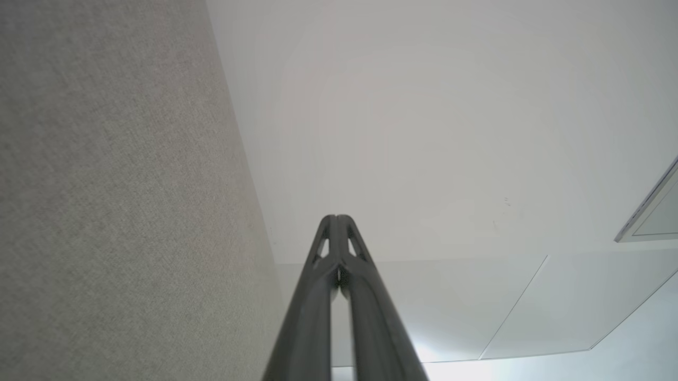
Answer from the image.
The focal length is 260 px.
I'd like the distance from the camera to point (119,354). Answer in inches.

~6.6 in

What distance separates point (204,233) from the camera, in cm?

~27.1 cm

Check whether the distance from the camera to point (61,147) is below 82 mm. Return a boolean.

False

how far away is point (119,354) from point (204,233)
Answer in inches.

~4.8 in

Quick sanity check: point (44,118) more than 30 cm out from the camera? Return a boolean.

False

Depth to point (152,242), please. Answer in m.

~0.197 m

